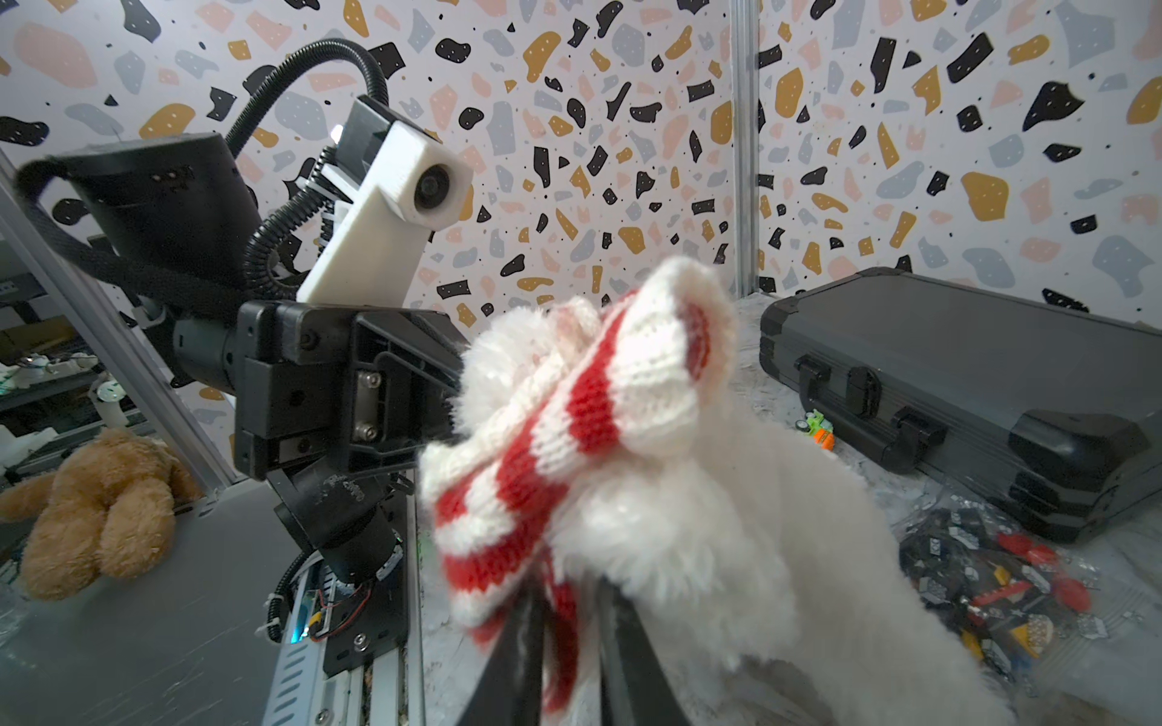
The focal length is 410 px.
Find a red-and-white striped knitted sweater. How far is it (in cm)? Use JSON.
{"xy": [619, 391], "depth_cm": 7.0}
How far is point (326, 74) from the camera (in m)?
0.548
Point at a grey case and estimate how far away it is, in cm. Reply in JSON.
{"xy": [994, 391], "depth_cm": 33.5}
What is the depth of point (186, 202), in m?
0.174
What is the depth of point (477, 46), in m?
0.601
